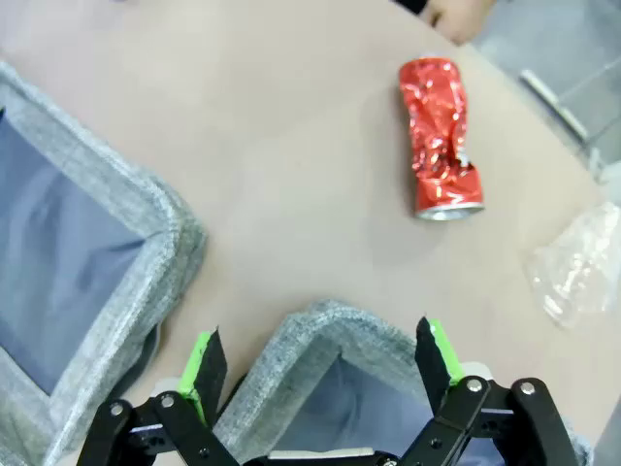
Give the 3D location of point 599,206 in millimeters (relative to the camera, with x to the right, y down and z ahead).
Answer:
(335, -42, 307)

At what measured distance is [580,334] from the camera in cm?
28.2

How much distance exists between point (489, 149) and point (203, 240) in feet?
0.848

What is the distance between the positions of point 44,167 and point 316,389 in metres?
0.274

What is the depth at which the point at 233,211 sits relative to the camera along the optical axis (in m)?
0.251

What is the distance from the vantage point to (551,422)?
0.070 metres

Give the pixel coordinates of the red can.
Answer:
(441, 136)

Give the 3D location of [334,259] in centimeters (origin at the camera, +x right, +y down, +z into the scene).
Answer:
(1.9, 1.2, 25.6)

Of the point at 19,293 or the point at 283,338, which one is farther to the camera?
the point at 19,293

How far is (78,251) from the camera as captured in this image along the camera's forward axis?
0.743 ft

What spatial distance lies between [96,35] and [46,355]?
0.287 metres

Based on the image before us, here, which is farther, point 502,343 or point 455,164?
point 502,343

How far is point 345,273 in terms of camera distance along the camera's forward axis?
0.839 feet

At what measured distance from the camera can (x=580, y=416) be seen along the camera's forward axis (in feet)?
0.894

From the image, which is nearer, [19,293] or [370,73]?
[19,293]

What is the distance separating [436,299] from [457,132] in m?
0.129

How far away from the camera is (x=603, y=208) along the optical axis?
1.011ft

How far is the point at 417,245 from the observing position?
26.6 centimetres
